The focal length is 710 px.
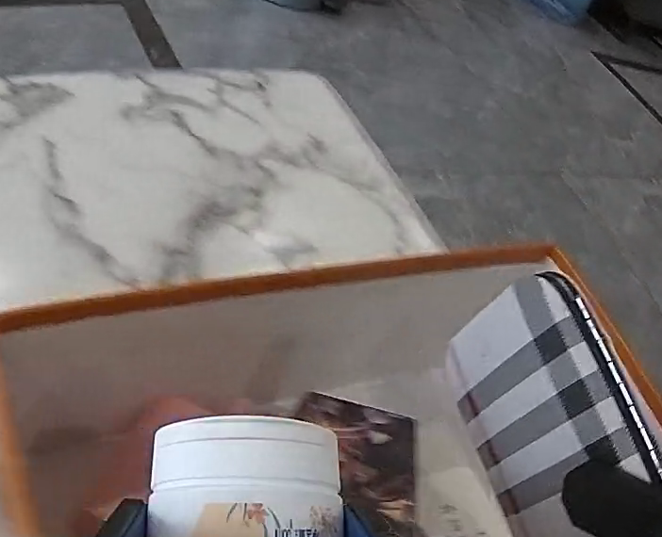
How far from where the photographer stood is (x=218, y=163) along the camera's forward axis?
0.493 meters

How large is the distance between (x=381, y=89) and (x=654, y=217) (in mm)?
722

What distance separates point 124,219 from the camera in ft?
1.398

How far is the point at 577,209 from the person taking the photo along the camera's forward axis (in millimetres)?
1444

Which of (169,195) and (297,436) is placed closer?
(297,436)

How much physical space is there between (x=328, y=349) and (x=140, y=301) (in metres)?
0.118

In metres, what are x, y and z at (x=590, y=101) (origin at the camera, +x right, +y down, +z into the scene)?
(0.752, -0.492, 1.902)

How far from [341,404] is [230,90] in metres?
0.341

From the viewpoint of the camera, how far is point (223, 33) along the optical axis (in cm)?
143.8

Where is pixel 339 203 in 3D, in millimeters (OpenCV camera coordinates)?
(6, -47, 508)

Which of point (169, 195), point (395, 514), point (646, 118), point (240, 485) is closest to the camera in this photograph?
point (240, 485)

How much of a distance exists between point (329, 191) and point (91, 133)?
175mm

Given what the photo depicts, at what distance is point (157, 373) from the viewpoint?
0.290 metres

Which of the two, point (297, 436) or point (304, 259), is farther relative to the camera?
point (304, 259)

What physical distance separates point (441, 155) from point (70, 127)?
1.009 m

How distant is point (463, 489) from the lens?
367 mm

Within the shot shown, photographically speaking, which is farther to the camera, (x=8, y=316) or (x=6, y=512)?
(x=6, y=512)

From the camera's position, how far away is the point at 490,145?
4.878 ft

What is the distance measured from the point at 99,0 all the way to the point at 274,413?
1299mm

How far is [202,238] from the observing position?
1.431 ft

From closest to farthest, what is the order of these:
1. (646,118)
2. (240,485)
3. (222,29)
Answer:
1. (240,485)
2. (222,29)
3. (646,118)

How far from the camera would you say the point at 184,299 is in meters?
0.261

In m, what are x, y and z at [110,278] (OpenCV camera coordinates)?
(-0.125, 0.004, 0.390)
